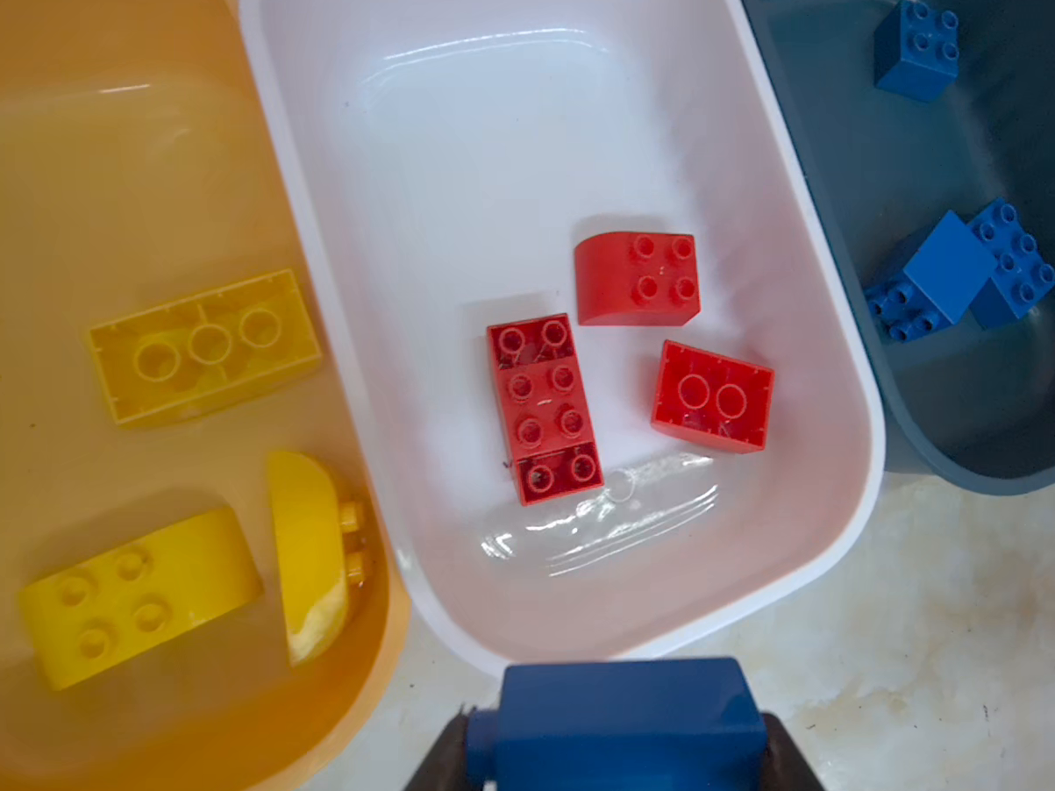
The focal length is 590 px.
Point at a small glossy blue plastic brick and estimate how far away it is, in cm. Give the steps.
Location: (917, 53)
Edges: (874, 51), (958, 51)
Apparent size = 958 − 874 = 84 px
Real size ≈ 3.9 cm
Distance from the camera = focal length × real size / apparent size = 590 × 3.9 / 84 = 27.4 cm
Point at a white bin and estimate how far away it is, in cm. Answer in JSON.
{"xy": [502, 53], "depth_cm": 25.5}
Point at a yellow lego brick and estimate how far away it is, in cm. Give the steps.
Location: (134, 597)
Edges: (119, 547), (160, 643)
Apparent size = √((160 − 119)² + (643 − 547)²) = 104 px
Real size ≈ 3.1 cm
Distance from the camera = focal length × real size / apparent size = 590 × 3.1 / 104 = 17.6 cm
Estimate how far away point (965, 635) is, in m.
0.271
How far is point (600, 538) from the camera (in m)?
0.238
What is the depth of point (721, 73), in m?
0.224
